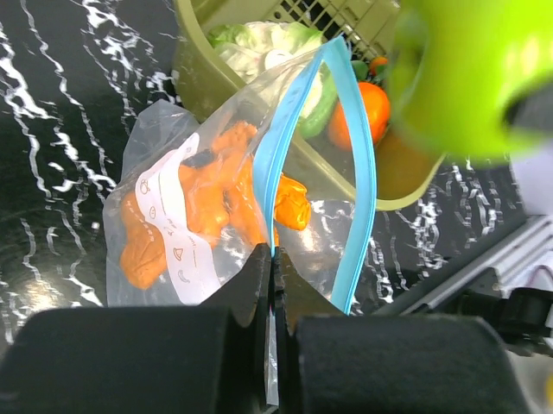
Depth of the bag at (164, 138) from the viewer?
13.5 in
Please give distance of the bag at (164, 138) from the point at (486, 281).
22.8 in
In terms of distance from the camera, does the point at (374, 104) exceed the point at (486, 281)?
no
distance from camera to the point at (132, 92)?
14.3 in
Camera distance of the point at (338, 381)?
1.2 in
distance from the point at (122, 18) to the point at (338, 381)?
17.1 in
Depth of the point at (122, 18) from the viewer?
14.2 in
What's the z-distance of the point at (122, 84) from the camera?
14.1 in
